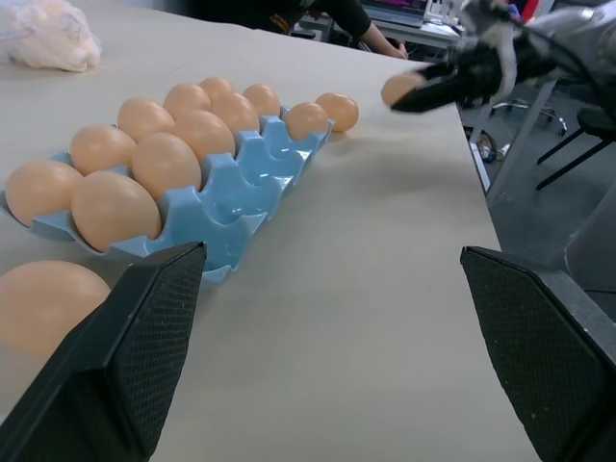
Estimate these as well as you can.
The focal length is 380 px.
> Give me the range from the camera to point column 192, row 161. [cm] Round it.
24
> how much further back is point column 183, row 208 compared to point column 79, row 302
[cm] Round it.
6
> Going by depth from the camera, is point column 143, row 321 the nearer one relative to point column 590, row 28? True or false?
true
